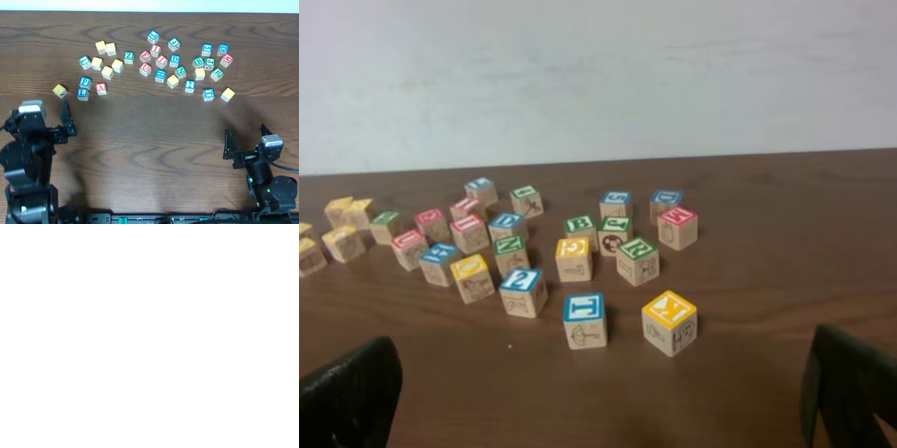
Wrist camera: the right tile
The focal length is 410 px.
<question>Gripper pointing at the yellow cube at x=671, y=322 with under 5 centimeters of offset from its axis?</question>
<answer>no</answer>
<question>how far ahead along the gripper direction is the yellow cube at x=671, y=322
(Unit: cm) Use a full sentence.</question>
<answer>Projected onto the approach axis, the distance from the fingertips to the yellow cube at x=671, y=322 comes to 15.9 centimeters.</answer>
<question>How much approach distance remains between the fingertips and the blue cube at x=585, y=318? (Unit: cm) Use a full sentence.</question>
<answer>Projected onto the approach axis, the distance from the fingertips to the blue cube at x=585, y=318 comes to 17.0 centimeters.</answer>
<question>distance left right from fingers to the blue cube at x=585, y=318? (Unit: cm) Use a full sentence.</question>
<answer>In the left-right direction, the blue cube at x=585, y=318 is displaced from the claw by 0.9 centimeters to the left.</answer>
